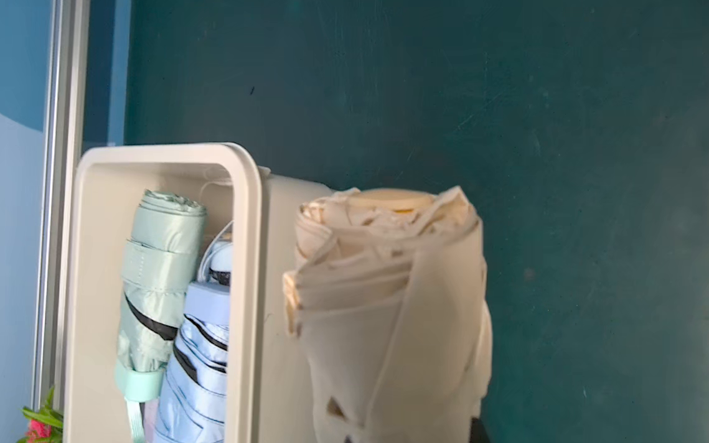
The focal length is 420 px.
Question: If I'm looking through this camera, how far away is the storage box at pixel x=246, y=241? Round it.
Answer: In camera coordinates, the storage box at pixel x=246, y=241 has a depth of 0.26 metres.

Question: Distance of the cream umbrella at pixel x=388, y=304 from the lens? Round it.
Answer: The depth of the cream umbrella at pixel x=388, y=304 is 0.07 metres.

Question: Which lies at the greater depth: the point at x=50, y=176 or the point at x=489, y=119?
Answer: Of the point at x=50, y=176 and the point at x=489, y=119, the one with the larger depth is the point at x=50, y=176.

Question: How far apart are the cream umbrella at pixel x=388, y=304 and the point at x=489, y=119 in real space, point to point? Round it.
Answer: In the real scene, the cream umbrella at pixel x=388, y=304 and the point at x=489, y=119 are separated by 0.27 metres, point to point.

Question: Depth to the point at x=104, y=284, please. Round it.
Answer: The point at x=104, y=284 is at a depth of 0.39 metres.

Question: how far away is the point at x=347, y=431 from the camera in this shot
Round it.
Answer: The distance between the lens and the point at x=347, y=431 is 0.07 metres.

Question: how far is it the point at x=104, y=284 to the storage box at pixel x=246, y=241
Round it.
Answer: distance from the point at x=104, y=284 to the storage box at pixel x=246, y=241 is roughly 0.20 metres

